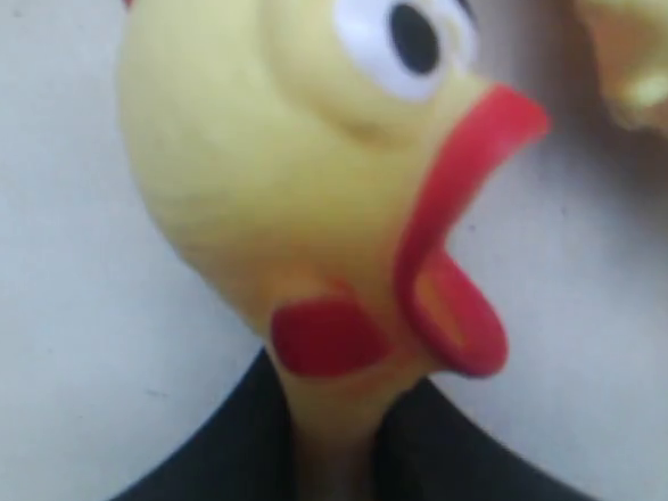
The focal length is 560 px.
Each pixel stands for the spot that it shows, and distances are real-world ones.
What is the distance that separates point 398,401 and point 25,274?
9.8 centimetres

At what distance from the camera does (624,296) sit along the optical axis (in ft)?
0.482

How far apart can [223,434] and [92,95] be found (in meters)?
0.072

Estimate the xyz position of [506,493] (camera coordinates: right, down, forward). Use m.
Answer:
(0.019, 0.026, 0.063)

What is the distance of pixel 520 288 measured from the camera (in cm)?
14.5

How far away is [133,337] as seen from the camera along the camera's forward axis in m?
0.146

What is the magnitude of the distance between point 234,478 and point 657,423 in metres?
0.155

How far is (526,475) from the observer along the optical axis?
6.8 centimetres

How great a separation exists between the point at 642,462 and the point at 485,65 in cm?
14.7

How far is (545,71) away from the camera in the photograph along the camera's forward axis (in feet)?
0.367

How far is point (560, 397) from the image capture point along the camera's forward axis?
0.169 m

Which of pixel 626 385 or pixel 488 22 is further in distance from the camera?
pixel 626 385

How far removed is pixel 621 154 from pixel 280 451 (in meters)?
0.095

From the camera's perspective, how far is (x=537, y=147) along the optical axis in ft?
0.400

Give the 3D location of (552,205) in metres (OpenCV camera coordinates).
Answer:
(0.050, -0.010, 0.131)

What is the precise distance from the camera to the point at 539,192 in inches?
5.06

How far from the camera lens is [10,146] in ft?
0.382

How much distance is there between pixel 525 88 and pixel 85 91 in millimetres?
89

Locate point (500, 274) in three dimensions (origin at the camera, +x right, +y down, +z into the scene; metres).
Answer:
(0.042, 0.006, 0.142)

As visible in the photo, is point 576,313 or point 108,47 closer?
point 108,47

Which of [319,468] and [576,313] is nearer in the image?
[319,468]
